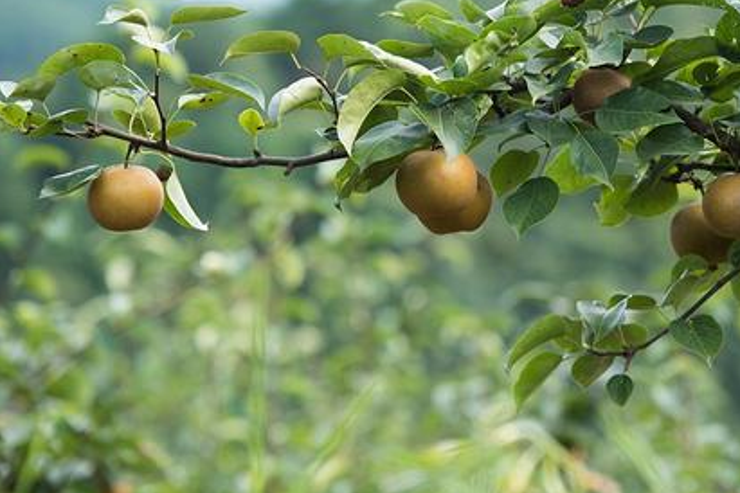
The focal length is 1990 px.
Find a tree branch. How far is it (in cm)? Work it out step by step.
Position in the image: (204, 155)
Edge pixels: (60, 134), (348, 155)
Size in the image = √((348 − 60)² + (155 − 134)²) = 289 px
Actual size ≈ 27.4 cm
Depth = focal length × actual size ÷ size in the image = 1990 × 27.4 ÷ 289 = 188.7 cm
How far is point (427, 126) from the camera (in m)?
1.854
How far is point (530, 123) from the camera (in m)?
1.858
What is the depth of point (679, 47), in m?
1.927
